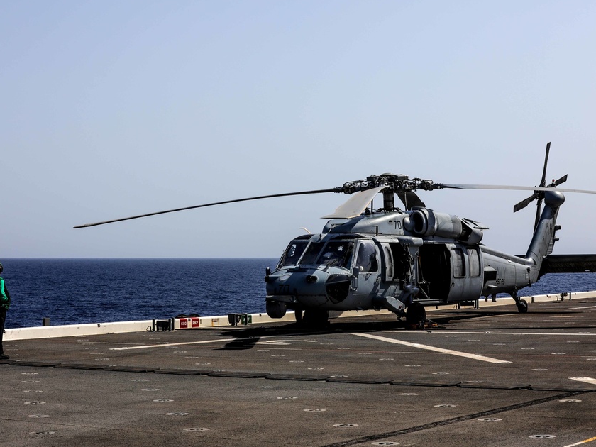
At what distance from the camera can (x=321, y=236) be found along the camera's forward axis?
1048 inches

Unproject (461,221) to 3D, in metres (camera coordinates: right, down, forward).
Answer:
(5.85, -0.09, 29.68)

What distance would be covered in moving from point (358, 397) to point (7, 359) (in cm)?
952

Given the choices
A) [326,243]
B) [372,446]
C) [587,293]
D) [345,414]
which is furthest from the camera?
[587,293]

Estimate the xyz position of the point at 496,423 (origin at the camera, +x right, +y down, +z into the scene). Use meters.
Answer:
(2.40, 2.42, 10.02)

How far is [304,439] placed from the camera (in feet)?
30.3

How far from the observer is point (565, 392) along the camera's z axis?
12571 millimetres

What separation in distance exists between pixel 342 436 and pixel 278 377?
566 cm

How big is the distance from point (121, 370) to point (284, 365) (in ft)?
10.8

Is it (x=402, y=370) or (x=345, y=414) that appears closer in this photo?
(x=345, y=414)

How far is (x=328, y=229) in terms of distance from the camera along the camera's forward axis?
2740 cm

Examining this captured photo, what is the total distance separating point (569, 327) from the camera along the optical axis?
88.0 feet

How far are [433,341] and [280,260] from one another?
5.88 meters

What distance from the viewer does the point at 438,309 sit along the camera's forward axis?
130 feet

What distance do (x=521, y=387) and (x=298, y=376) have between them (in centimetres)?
405

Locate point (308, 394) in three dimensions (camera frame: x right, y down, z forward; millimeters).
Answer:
(171, 2650, 12844)

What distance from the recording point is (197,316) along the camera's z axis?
2951 cm

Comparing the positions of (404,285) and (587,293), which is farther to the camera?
(587,293)

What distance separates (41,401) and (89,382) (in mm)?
2312

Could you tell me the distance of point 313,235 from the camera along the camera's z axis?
2667 centimetres

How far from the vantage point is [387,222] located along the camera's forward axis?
2761cm

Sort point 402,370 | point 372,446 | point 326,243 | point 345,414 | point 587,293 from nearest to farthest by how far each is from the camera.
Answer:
point 372,446 → point 345,414 → point 402,370 → point 326,243 → point 587,293

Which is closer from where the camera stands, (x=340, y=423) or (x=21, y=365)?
(x=340, y=423)
